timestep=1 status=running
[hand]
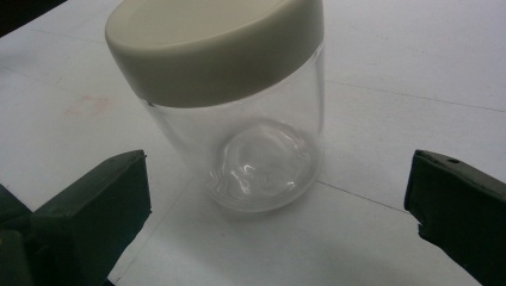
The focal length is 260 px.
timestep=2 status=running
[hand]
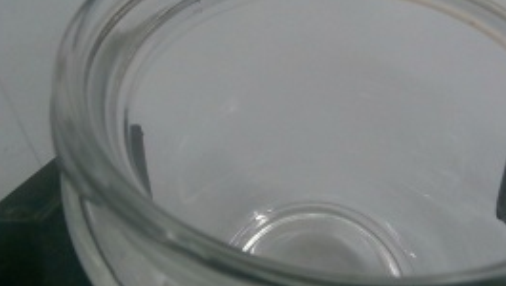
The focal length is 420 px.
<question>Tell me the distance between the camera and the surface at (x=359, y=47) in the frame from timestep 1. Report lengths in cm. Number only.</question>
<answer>24.2</answer>
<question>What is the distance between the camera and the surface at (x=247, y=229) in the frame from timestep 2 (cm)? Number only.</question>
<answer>18.3</answer>
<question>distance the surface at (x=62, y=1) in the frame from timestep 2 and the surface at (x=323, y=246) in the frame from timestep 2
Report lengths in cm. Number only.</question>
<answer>25.9</answer>
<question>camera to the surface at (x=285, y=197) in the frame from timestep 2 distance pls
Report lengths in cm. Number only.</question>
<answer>19.0</answer>
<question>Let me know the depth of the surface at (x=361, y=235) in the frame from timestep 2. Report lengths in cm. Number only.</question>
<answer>17.9</answer>
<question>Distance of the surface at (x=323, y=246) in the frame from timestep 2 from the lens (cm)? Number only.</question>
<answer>17.6</answer>
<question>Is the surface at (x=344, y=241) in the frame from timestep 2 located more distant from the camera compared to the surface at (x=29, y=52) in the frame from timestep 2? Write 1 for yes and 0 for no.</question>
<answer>0</answer>
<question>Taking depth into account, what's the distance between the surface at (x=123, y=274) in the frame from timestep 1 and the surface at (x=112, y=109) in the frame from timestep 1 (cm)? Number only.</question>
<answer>16.9</answer>
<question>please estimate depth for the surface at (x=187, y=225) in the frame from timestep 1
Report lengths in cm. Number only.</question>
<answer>16.4</answer>
